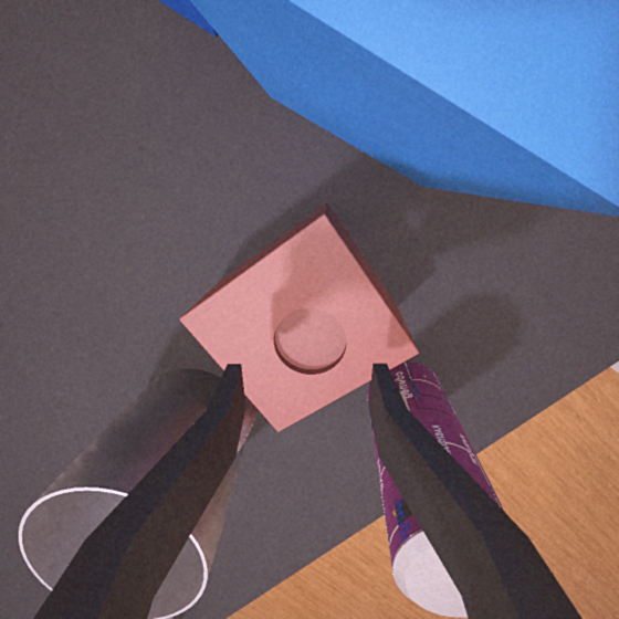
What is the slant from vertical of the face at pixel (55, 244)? ~90°.
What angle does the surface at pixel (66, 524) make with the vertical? ~1°.
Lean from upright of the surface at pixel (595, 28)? ~90°.
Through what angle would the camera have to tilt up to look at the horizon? ~69°.
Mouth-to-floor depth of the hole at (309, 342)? ~0.6 centimeters.
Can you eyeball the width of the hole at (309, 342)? ~3.7 centimeters.
